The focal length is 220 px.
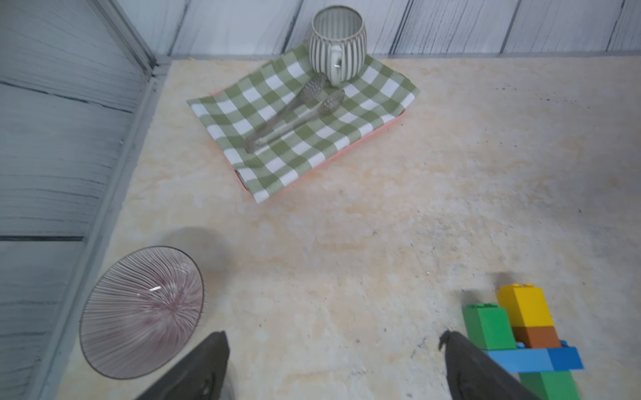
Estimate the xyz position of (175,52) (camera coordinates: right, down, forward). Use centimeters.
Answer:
(-28.6, -27.9, 41.9)

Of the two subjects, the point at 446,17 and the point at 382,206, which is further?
the point at 446,17

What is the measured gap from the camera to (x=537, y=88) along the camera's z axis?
1.157 feet

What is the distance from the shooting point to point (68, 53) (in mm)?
328

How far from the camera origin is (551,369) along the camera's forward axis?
22.2cm

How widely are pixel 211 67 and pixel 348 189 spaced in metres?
0.316

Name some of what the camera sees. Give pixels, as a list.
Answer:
- ribbed glass dish (143, 312)

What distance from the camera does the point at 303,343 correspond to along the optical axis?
9.99 inches

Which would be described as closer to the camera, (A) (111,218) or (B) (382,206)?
(B) (382,206)

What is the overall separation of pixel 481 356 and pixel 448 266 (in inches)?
9.38

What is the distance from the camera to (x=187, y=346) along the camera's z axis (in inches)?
9.54

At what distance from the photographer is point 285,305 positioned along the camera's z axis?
255 millimetres

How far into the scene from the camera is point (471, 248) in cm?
29.8

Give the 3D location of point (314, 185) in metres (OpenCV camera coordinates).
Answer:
(-0.017, -0.030, 0.281)

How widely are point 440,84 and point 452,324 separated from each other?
0.318 meters

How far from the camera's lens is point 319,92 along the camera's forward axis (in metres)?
0.319

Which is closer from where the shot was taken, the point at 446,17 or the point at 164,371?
the point at 164,371

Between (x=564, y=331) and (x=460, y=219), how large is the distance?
191mm
